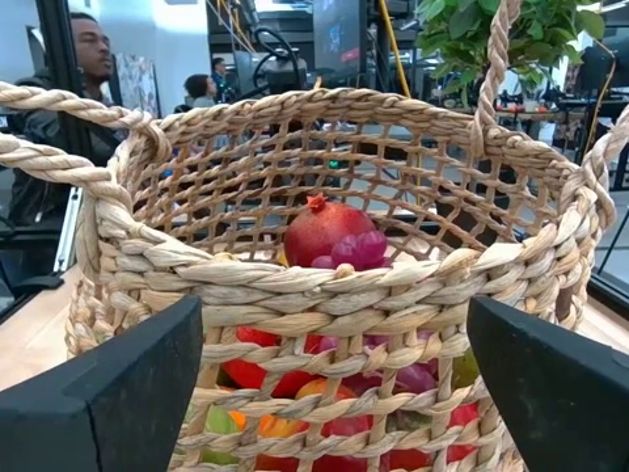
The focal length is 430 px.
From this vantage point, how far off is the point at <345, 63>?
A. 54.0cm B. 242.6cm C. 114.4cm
C
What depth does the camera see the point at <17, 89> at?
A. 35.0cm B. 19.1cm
B
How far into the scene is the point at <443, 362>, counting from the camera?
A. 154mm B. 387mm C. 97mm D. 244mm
A
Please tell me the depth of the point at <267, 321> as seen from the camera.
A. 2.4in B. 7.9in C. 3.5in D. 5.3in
D
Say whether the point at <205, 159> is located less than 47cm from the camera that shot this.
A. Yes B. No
A
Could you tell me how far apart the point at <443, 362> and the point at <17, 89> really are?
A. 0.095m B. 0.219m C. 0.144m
B
